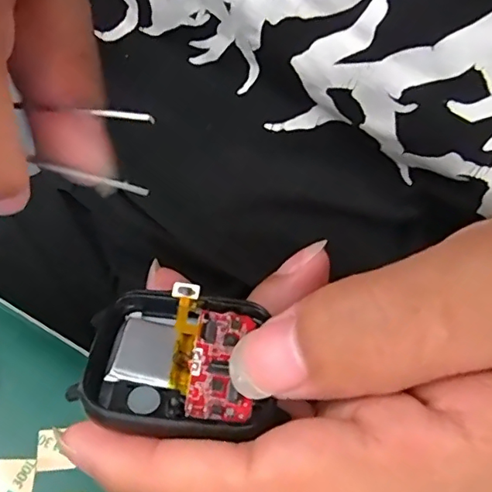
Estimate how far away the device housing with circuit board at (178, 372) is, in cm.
12.3
